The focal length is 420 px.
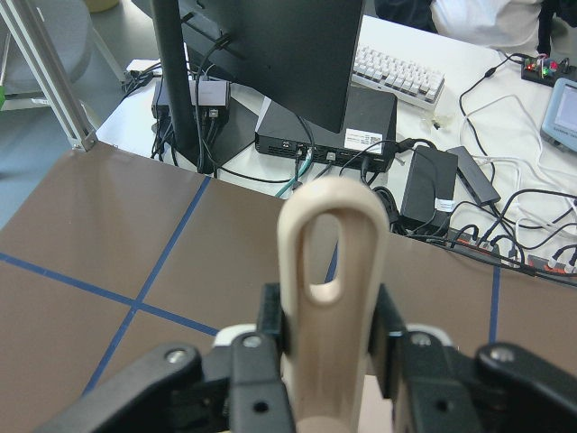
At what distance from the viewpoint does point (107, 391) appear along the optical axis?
8.9cm

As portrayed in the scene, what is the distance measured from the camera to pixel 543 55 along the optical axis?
1.04 m

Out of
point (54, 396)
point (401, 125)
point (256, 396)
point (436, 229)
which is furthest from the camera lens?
point (401, 125)

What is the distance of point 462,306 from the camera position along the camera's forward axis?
61.4cm

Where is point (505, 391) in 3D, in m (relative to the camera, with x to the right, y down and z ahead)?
(0.051, 0.042, 0.099)

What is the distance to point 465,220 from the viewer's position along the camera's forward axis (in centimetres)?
75.1

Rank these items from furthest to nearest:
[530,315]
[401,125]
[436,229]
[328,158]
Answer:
[401,125], [328,158], [436,229], [530,315]

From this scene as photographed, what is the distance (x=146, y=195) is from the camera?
0.68m

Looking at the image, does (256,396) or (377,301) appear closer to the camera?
(256,396)

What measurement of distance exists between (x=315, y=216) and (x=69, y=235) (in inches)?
24.25

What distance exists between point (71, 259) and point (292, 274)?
58.1 cm

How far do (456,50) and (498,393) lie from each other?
1127 millimetres

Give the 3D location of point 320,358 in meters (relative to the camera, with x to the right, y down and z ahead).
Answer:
(0.010, 0.053, 0.154)

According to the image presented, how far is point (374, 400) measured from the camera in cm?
26.1

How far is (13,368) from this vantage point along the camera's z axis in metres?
0.52

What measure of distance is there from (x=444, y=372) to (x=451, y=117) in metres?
0.90

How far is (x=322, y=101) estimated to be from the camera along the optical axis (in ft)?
2.05

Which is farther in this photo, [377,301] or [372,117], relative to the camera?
[372,117]

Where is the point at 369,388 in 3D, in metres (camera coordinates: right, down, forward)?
(0.048, 0.109, 0.263)

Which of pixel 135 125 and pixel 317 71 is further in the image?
pixel 135 125

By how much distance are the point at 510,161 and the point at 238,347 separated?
87.6cm

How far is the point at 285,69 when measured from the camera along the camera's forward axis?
2.053ft

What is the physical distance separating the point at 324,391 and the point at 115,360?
454 mm
